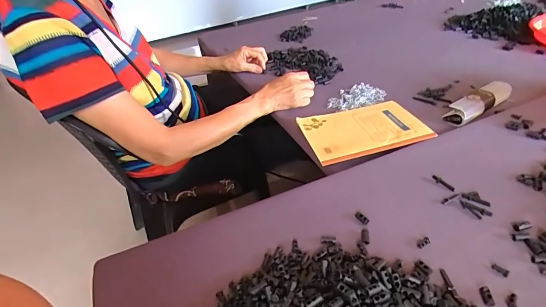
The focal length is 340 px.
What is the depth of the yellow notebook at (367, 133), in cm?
62.2
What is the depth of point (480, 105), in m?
0.64
